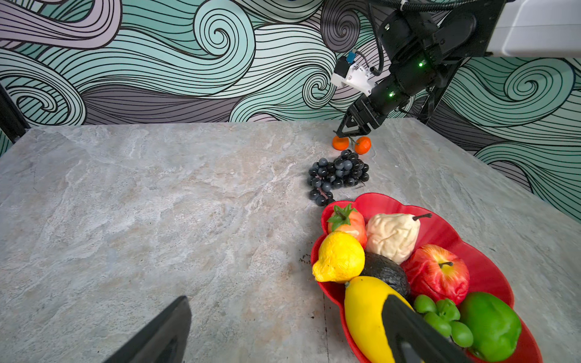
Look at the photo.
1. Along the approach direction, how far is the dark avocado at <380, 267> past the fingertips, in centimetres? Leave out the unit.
11.6
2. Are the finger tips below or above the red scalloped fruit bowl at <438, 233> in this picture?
below
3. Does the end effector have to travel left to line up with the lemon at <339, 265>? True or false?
false
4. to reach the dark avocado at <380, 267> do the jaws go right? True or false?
true
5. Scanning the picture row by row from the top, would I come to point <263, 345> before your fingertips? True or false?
false
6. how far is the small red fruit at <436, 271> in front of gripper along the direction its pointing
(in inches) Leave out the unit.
4.3
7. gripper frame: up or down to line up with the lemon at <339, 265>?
down
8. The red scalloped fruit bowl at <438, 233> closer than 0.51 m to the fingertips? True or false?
true
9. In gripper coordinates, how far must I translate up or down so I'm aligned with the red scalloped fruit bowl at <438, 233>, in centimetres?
down: 12.3
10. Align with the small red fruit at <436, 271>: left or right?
right
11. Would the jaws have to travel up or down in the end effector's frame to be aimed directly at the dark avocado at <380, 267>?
down
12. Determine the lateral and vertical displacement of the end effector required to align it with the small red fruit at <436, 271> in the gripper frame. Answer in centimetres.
right: 17.8, down: 10.7
